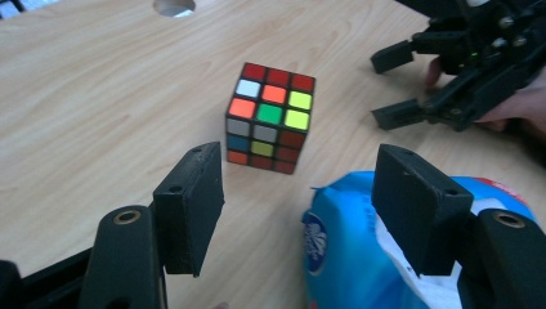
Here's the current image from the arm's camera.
the scrambled puzzle cube at (268, 115) broader than 10 centimeters
Reply YES or NO. Answer: NO
The scrambled puzzle cube at (268, 115) — real length (centimetres)? Digits only. Answer: 7.5
